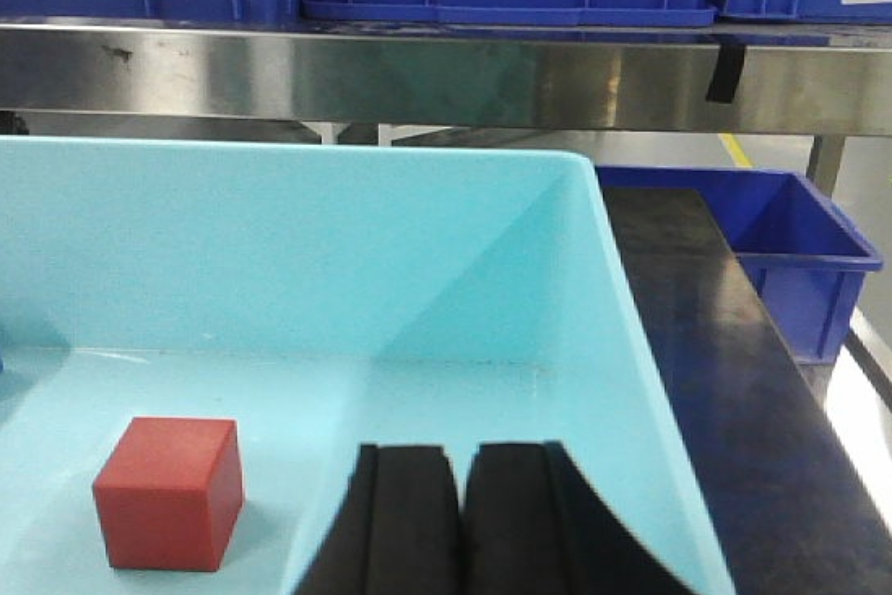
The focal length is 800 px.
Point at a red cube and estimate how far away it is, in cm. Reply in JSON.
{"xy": [168, 491], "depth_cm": 23.9}
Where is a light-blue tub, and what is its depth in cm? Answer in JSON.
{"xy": [475, 290], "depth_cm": 35.7}
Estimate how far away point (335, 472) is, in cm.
30.0
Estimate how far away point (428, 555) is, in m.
0.09
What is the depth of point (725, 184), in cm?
126.8
